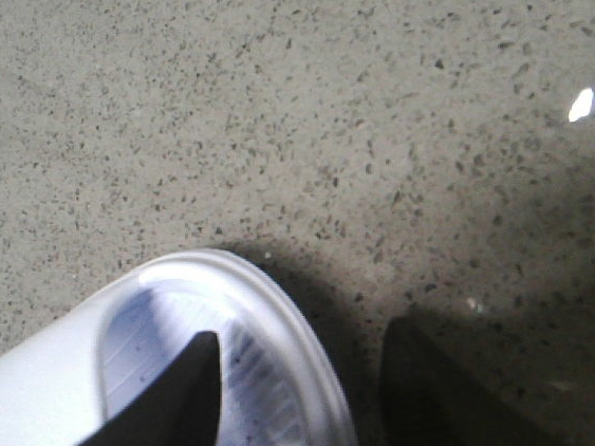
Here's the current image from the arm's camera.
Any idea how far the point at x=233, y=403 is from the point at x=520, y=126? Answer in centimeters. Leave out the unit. 10.0
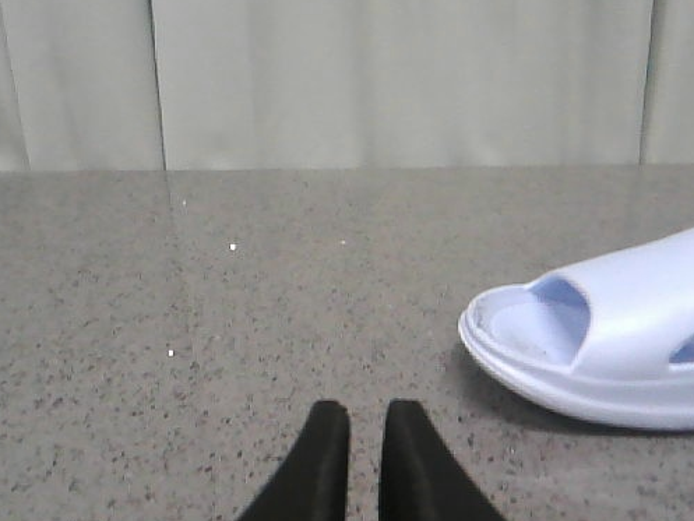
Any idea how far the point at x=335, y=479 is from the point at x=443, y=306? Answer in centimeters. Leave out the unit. 28.8
